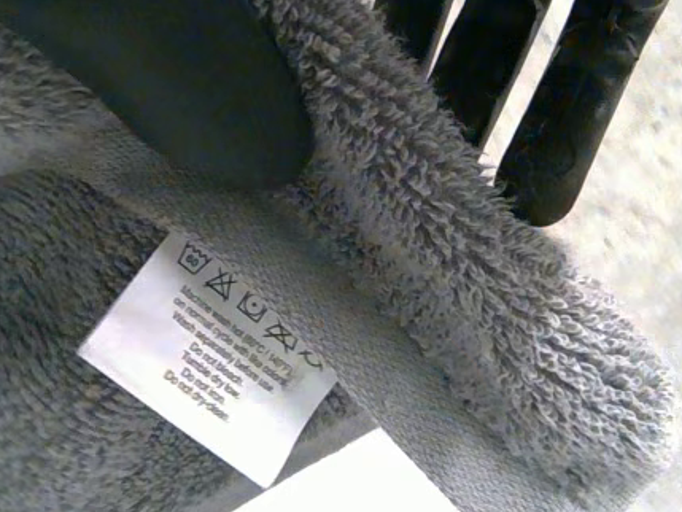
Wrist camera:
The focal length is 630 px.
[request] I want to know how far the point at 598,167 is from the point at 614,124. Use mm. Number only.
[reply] 39
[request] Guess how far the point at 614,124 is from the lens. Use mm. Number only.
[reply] 535
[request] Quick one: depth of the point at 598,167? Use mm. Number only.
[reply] 542
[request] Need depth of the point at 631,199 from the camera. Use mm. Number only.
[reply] 540
